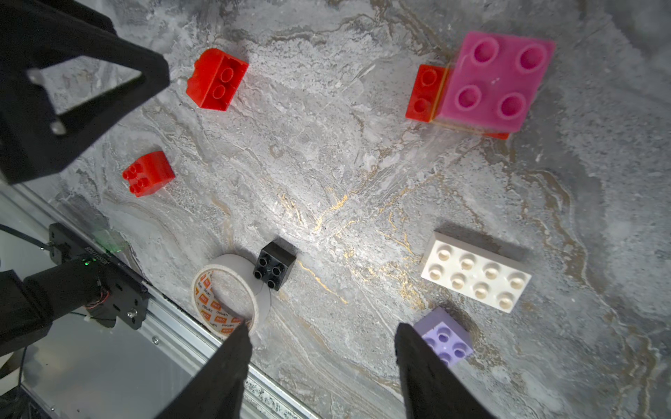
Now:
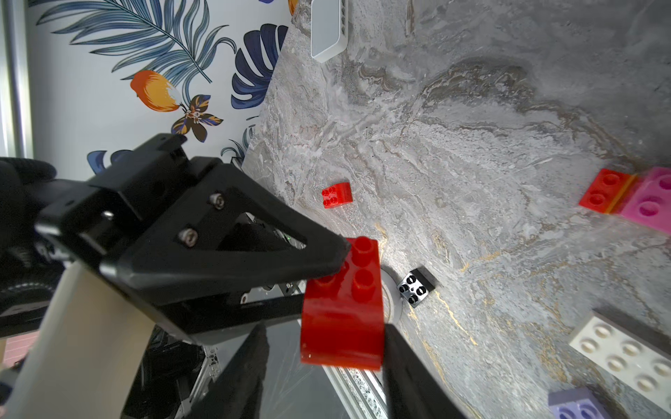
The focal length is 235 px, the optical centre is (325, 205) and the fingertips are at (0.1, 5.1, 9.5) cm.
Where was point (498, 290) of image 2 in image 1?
[354, 238]
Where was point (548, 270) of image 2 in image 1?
[393, 202]
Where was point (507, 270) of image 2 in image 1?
[358, 213]
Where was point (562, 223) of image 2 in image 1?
[397, 144]
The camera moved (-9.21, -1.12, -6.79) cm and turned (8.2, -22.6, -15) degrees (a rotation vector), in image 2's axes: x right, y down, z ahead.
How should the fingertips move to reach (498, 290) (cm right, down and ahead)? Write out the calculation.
Same point in image 1: (354, 238)
Lens distortion: small
Without the rotation = (354, 238) rotated by (-8.2, 22.6, 15) degrees = (444, 301)
Parallax in x = 444 - 498 = -54 px
Pixels from centre = 444 - 325 = 119 px
Depth = (focal length * move right - pixels from centre * move ahead) / parallax = (235 * (-9.21) - 119 * (-6.79)) / (-54) = (-2164.35 - (-808.01)) / (-54) = -1356.34 / (-54) = 25.1 cm
Right of the camera ~ 18.6 cm
Down from the camera ~ 8.5 cm
From the fingertips = (right, down, depth) - fingertips = (18.6, 8.5, 25.1) - (0.1, 5.1, 9.5) = (18.5, 3.4, 15.6) cm
Between the fingers? no
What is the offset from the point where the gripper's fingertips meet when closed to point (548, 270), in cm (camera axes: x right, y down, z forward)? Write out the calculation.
Same point in image 1: (393, 202)
Lens distortion: small
Without the rotation = (393, 202) rotated by (-8.2, 22.6, 15) degrees = (508, 276)
Parallax in x = 508 - 548 = -40 px
Pixels from centre = 508 - 325 = 183 px
Depth = (focal length * move right - pixels from centre * move ahead) / parallax = (235 * (-9.21) - 183 * (-6.79)) / (-40) = (-2164.35 - (-1242.57)) / (-40) = -921.78 / (-40) = 23.0 cm
Right of the camera ~ 21.9 cm
Down from the camera ~ 6.0 cm
From the fingertips = (right, down, depth) - fingertips = (21.9, 6.0, 23.0) - (0.1, 5.1, 9.5) = (21.8, 0.9, 13.5) cm
Between the fingers? no
